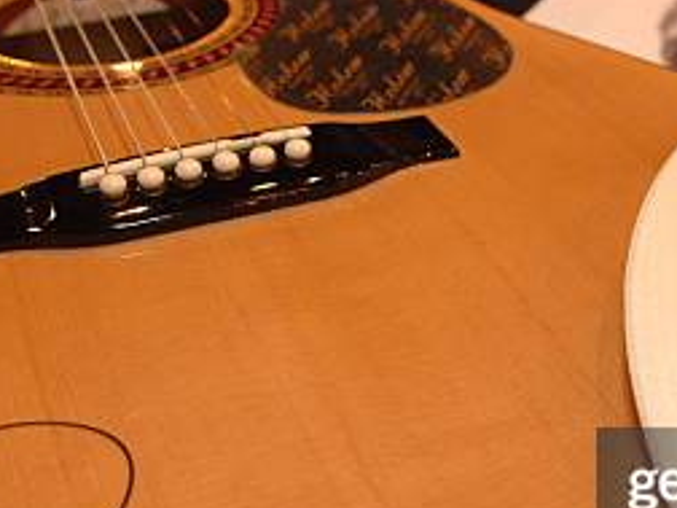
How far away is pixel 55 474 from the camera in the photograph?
1.17 ft

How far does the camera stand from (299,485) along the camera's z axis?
347 mm

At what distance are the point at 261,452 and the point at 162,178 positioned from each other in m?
0.17

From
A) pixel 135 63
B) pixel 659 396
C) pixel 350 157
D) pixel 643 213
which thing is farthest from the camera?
pixel 135 63

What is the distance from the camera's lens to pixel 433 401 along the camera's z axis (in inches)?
14.8

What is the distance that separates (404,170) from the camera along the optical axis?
0.50 m

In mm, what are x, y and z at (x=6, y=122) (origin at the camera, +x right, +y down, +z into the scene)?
(-156, -61, 555)

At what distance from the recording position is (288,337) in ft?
1.33

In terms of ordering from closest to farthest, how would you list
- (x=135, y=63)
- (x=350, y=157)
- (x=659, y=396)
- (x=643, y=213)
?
(x=659, y=396) < (x=643, y=213) < (x=350, y=157) < (x=135, y=63)

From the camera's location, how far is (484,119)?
0.53 m

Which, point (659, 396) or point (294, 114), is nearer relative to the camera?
point (659, 396)

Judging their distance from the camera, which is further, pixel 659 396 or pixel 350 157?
pixel 350 157

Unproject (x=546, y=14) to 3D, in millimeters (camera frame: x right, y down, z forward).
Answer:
(134, -153, 722)

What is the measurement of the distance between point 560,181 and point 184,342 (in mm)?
178

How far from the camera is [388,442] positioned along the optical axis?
361 mm

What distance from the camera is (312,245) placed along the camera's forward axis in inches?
18.0

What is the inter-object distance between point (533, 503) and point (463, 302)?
102 millimetres

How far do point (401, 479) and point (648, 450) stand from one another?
0.25ft

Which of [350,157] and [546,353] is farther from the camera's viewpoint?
[350,157]

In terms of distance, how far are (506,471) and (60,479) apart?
0.14 m

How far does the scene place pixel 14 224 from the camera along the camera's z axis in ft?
1.55

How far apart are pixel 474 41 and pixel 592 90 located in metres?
0.08

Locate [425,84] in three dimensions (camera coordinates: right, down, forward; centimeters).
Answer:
(4, -8, 56)
